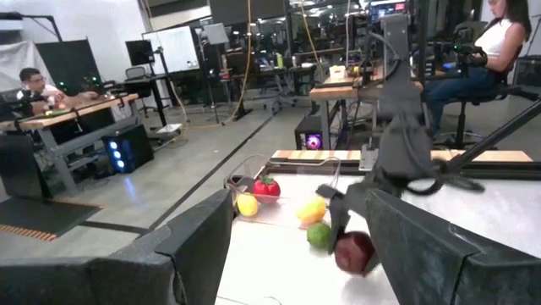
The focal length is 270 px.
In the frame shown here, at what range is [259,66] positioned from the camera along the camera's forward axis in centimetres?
437.1

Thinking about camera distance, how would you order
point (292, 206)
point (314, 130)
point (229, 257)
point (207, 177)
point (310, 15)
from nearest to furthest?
point (229, 257)
point (292, 206)
point (314, 130)
point (207, 177)
point (310, 15)

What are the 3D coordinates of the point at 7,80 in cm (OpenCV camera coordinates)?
(-315.3, -88.7, 321.6)

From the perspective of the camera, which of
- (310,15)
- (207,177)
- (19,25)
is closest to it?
(207,177)

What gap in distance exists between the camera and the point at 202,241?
0.073m

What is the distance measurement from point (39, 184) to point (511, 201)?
375.8 centimetres

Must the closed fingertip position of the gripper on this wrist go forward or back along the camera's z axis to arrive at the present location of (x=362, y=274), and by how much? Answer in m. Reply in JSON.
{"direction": "forward", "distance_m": 0.307}

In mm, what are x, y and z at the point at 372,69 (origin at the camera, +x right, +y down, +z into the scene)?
(711, -610, 1958)

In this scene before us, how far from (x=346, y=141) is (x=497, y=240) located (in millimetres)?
2315

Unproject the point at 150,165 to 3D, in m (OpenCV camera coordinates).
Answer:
(-1.550, 0.132, 3.431)

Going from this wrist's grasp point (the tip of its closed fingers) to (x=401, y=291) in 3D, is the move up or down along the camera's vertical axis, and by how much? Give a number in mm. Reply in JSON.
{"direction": "down", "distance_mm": 22}

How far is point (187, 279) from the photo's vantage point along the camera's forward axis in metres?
0.065

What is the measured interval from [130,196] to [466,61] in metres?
3.022

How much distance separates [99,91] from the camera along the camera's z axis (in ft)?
11.032

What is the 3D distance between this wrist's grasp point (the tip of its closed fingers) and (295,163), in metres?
0.784

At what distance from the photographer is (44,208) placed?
106.92 inches

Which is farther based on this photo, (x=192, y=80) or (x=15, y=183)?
(x=192, y=80)

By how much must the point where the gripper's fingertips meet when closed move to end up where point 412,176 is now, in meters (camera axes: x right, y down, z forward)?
(0.162, 0.008, 0.227)

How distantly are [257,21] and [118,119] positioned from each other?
8.505 ft

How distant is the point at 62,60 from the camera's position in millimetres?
3354

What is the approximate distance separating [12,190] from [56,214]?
3.309 ft

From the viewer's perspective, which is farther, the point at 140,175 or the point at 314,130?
the point at 140,175

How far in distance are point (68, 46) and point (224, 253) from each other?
14.743 feet

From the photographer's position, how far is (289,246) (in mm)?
566

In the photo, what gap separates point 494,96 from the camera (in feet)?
6.635

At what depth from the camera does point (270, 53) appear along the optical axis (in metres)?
4.373
